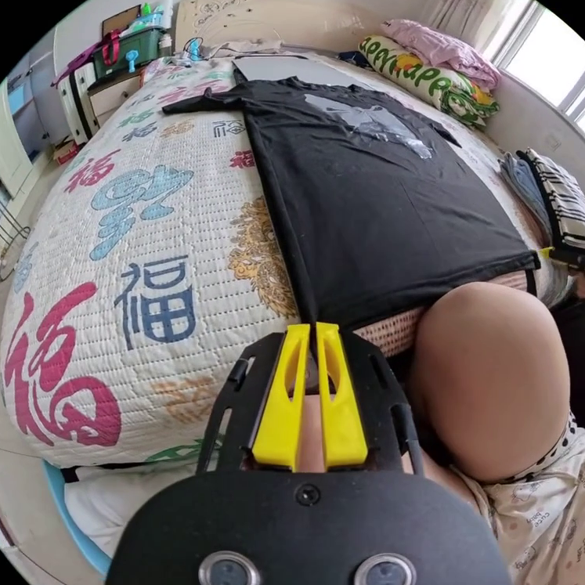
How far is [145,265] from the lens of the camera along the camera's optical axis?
0.215 metres

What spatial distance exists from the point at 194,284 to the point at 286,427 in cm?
18.3

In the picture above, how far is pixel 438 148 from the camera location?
1.469 ft

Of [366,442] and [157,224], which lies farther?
[157,224]

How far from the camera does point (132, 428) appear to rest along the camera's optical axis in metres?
0.169

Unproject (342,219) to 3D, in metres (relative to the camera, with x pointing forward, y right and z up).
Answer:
(0.262, 0.060, 0.091)

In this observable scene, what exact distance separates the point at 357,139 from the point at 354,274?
1.064 feet

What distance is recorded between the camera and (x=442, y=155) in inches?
16.86

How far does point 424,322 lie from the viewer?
0.236 m

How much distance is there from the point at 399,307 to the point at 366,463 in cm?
20.3

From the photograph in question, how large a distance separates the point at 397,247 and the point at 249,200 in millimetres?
199

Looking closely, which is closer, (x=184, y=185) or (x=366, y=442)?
(x=366, y=442)

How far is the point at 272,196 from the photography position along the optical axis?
0.265 meters

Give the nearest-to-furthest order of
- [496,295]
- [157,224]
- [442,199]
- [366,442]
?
[366,442]
[496,295]
[157,224]
[442,199]

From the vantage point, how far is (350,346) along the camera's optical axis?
0.098 meters

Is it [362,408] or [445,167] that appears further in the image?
[445,167]

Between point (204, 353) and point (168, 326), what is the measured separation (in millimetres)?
44

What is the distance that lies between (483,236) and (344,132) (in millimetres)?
329

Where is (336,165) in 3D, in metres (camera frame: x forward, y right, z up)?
(0.313, 0.064, 0.200)

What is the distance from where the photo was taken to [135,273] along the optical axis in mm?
209

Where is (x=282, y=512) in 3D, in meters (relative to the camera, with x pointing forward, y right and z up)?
(0.035, -0.004, -0.051)

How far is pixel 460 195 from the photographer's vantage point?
13.67 inches

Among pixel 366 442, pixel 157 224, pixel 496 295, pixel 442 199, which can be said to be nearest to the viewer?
pixel 366 442
